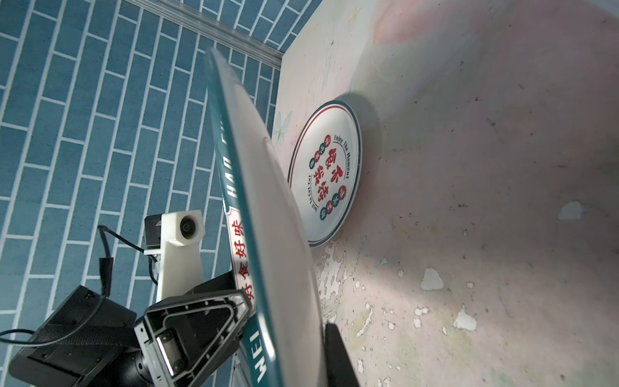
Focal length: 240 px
Operator: please estimate depth for the spot at 368,321
Robot: 25.9 cm
Operator: Tell me the distance from the viewpoint to the spot at 350,126.
Robot: 30.8 cm
Operator: Is the spot at 128,21 nearer the camera than the spot at 410,238, or is it the reverse?
Robot: the spot at 410,238
Operator: Camera distance of the spot at 168,307?
Robot: 16.4 cm
